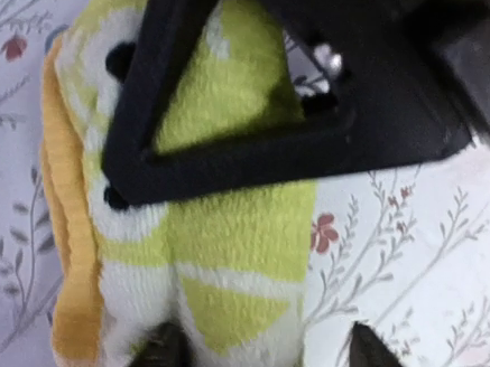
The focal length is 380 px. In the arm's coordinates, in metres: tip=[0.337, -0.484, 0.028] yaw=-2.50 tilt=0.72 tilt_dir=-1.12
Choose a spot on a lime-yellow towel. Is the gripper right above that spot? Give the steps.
Lime-yellow towel: pixel (236, 257)
Where the gripper would land: (266, 343)
Offset right in the picture ≈ -0.011 m
Offset up in the picture ≈ 0.024 m
Picture right, in the arm's axes = (cos(yaw), sin(yaw)) = (cos(-2.50), sin(-2.50)) = (-0.801, -0.598)
Picture up, in the arm's axes = (-sin(yaw), cos(yaw)) = (0.598, -0.801)
Move = offset right × picture right + offset up × picture up = -0.011 × (-0.801, -0.598) + 0.024 × (0.598, -0.801) = (0.023, -0.013) m
Goal = tip + move = (0.337, -0.484) + (0.023, -0.013) = (0.360, -0.497) m
Length of the move = √(0.023² + (-0.013)²) = 0.026 m
Lined up (within 0.02 m)? 0.026 ≥ 0.02, so no
